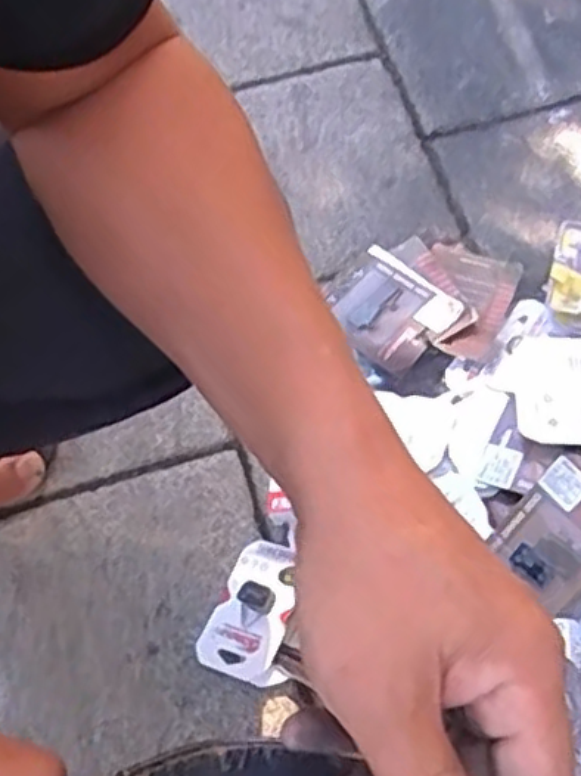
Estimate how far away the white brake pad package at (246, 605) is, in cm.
65.4
